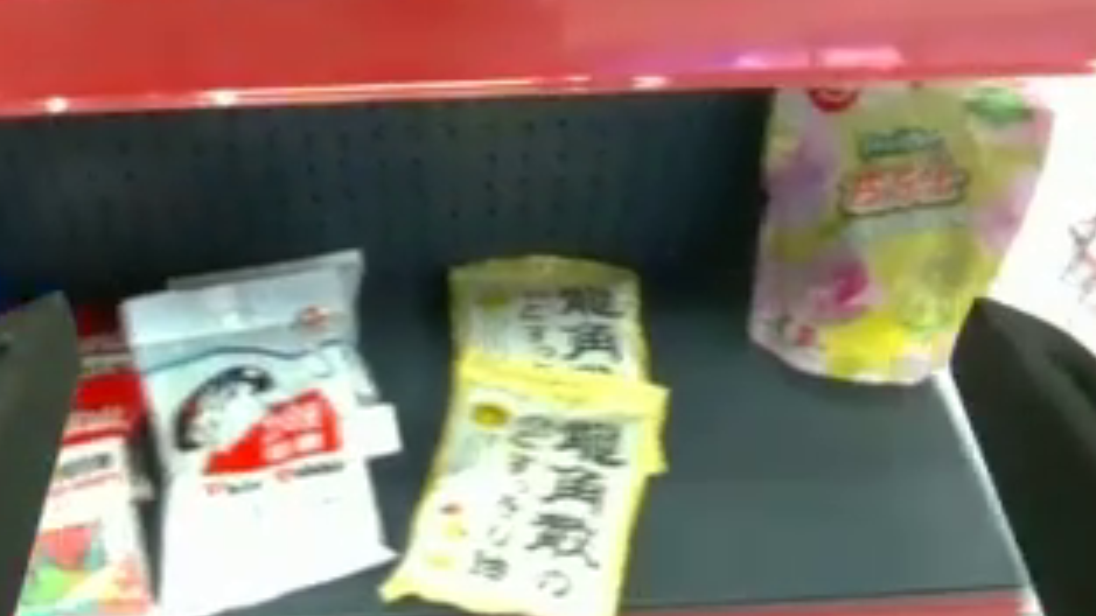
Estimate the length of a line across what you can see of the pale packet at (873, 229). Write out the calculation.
Physical size ≈ 15.8 cm
Endpoints: (760, 221), (1015, 241)
Size in the image = √((1015 − 760)² + (241 − 221)²) = 256 px
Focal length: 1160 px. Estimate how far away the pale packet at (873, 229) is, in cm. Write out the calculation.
Depth = focal length × physical size / size in the image = 1160 × 15.8 / 256 = 71.6 cm
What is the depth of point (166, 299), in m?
0.75
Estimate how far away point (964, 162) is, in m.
0.72
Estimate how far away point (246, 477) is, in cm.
70.0
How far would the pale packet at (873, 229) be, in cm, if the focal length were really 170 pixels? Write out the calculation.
Depth = focal length × physical size / size in the image = 170 × 15.8 / 256 = 10.5 cm
